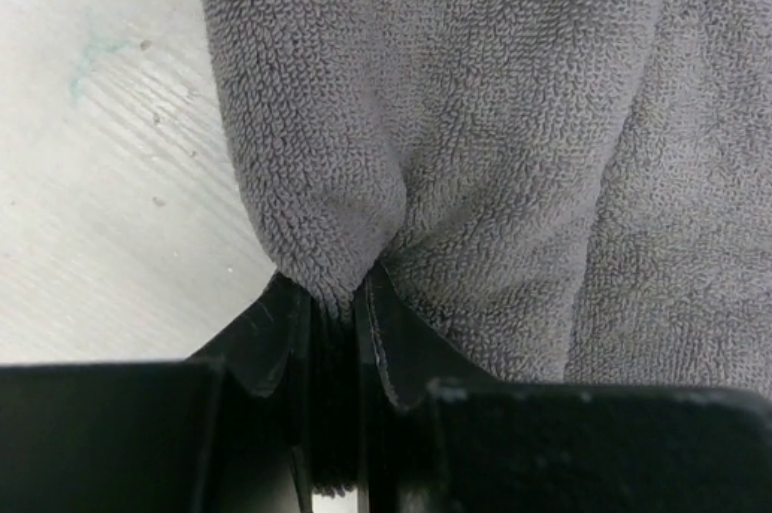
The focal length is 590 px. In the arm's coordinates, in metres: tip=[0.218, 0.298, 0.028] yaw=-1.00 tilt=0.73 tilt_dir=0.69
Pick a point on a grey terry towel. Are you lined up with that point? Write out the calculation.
Grey terry towel: at (509, 49)
Going straight down, the gripper lands at: (342, 246)
Gap right in the picture ≈ 0.040 m
Gap up in the picture ≈ 0.053 m
Picture right, in the arm's axes = (cos(yaw), sin(yaw)) = (cos(-1.00), sin(-1.00)) = (0.540, -0.841)
Picture up, in the arm's axes = (-sin(yaw), cos(yaw)) = (0.841, 0.540)
Move = gap right × picture right + gap up × picture up = 0.040 × (0.540, -0.841) + 0.053 × (0.841, 0.540) = (0.066, -0.005) m
Goal = tip + move = (0.218, 0.298) + (0.066, -0.005) = (0.284, 0.293) m
Length of the move = √(0.066² + (-0.005)²) = 0.066 m
Lined up (within 0.02 m)? 0.066 ≥ 0.02, so no
